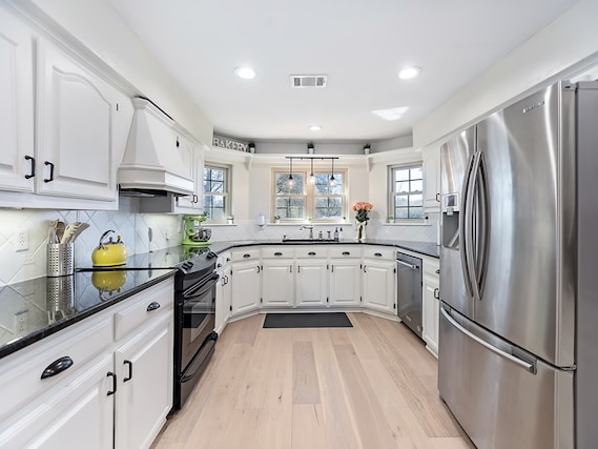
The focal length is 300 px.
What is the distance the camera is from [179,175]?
2.47 m

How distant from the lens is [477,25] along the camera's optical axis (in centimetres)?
187

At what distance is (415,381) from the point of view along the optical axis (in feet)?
7.64

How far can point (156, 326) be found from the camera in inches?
64.5

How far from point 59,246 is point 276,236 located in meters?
3.09

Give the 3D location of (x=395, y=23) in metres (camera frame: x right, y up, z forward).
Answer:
(0.61, 1.25, 1.85)

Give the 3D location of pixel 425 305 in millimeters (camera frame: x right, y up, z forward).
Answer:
(1253, -803, 2941)

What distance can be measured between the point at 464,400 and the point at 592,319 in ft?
2.90

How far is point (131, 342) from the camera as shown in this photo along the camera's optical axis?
4.54 feet

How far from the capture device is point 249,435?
5.73 feet

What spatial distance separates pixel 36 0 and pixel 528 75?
8.93 feet

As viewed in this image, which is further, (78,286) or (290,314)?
(290,314)

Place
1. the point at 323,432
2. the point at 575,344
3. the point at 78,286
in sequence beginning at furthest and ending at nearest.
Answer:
the point at 323,432 > the point at 78,286 > the point at 575,344

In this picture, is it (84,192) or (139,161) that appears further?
(139,161)

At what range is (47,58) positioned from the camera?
4.33 ft

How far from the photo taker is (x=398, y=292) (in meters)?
3.58

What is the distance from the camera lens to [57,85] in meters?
1.38

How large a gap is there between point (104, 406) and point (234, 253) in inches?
97.1

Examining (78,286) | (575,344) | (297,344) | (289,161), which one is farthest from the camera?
(289,161)

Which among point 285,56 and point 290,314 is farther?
point 290,314

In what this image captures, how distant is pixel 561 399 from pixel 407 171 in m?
3.58

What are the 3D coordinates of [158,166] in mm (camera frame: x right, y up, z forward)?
(-982, 403, 2088)

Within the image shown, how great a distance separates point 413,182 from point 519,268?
317 centimetres
